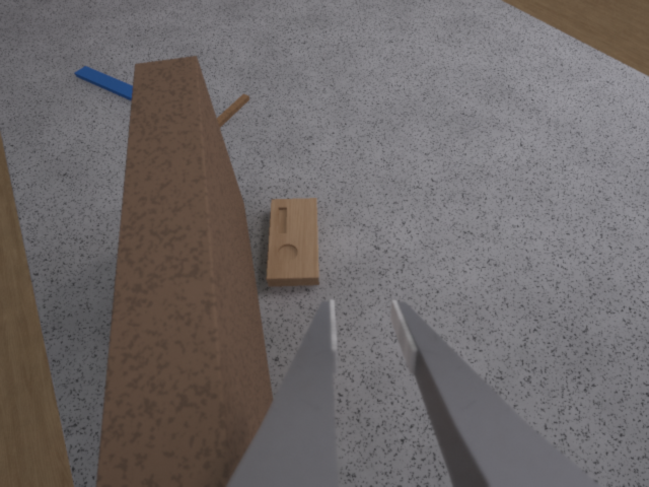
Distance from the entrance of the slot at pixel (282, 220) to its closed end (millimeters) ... 4 mm
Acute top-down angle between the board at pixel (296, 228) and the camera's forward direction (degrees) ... 1°
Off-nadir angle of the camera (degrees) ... 32°
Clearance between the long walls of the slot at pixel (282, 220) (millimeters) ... 8 mm
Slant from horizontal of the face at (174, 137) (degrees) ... 0°
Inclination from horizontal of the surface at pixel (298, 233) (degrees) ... 0°
